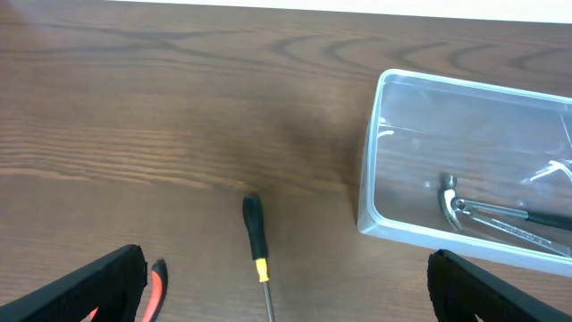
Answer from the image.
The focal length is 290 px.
Counting only the direction the gripper points, the screwdriver is ahead of the jaw tips by 213 mm.
With the gripper as reference, the container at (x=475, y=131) sits to the right.
To be level with the container, the gripper must still advance 314 mm.
